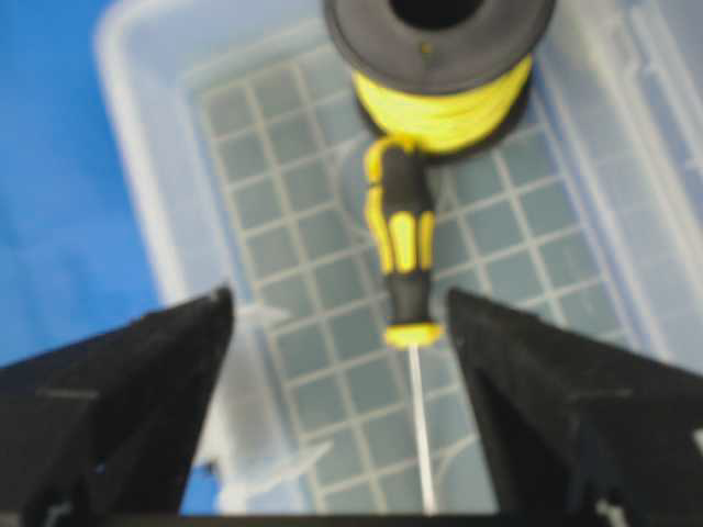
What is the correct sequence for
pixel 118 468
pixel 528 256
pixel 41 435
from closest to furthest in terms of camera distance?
pixel 41 435, pixel 118 468, pixel 528 256

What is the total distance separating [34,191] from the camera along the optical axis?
14.86 inches

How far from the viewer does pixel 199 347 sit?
0.129 meters

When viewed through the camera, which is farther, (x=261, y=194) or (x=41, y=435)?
(x=261, y=194)

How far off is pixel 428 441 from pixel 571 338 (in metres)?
0.219

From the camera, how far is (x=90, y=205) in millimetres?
368

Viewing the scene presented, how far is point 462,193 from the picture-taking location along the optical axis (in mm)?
330

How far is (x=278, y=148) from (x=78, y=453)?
28.0cm

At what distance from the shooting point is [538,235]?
0.321 meters

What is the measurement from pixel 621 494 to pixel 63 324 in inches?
13.29

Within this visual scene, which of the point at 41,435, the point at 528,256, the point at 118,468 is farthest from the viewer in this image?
the point at 528,256

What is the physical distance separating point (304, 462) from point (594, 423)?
266 millimetres

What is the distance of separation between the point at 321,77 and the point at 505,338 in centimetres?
26.1

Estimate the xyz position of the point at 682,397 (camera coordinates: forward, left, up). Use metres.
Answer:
(0.086, -0.041, -0.015)

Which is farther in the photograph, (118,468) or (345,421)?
(345,421)

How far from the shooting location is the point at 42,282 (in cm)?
36.9

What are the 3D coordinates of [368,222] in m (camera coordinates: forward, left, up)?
(0.335, -0.010, 0.024)

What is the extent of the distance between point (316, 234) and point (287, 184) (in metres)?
0.029

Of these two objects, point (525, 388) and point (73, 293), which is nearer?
point (525, 388)

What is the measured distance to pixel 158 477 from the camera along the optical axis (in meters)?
0.118

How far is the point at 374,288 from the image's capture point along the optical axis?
33.1cm

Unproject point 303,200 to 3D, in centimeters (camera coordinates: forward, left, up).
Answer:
(34.5, 2.1, 3.5)

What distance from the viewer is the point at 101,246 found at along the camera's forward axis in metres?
0.363
